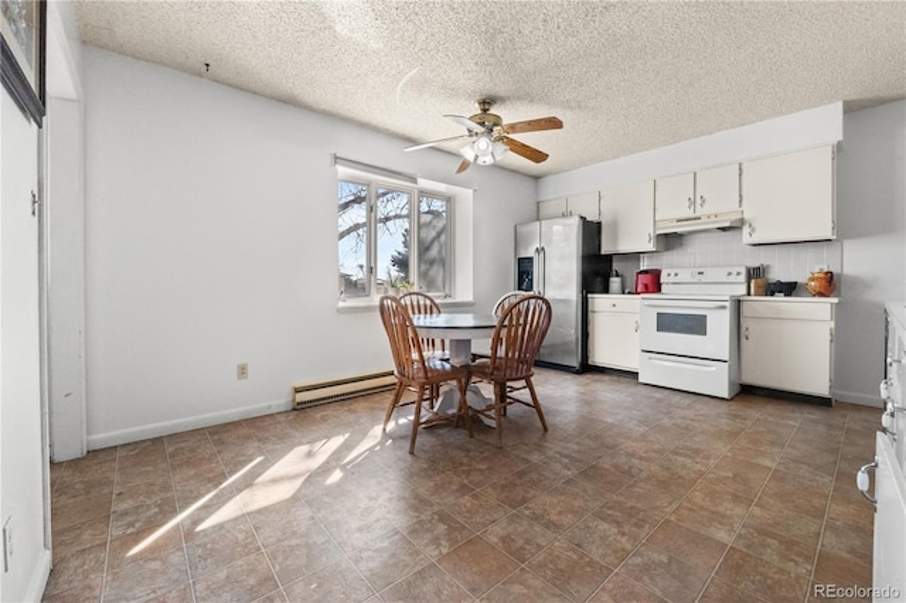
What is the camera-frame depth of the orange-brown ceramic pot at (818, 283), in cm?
326.0
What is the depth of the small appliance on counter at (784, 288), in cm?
350.1
